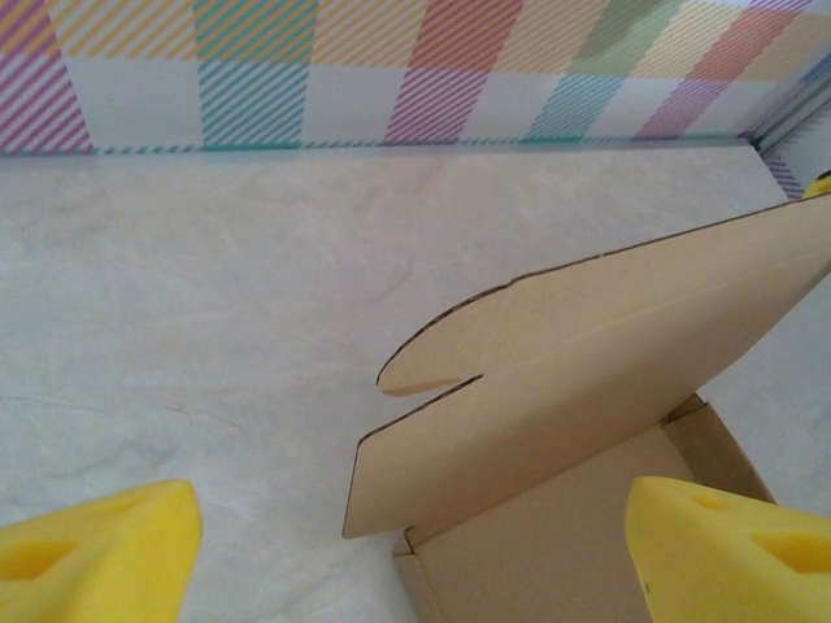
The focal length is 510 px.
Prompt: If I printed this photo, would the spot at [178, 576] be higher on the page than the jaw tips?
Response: No.

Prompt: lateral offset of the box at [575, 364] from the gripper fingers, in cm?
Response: 7.7 cm to the right.

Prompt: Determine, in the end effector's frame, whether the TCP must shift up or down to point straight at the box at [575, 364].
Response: Down.

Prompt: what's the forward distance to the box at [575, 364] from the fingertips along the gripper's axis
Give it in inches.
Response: 5.2 in.

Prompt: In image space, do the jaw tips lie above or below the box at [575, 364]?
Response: Below.

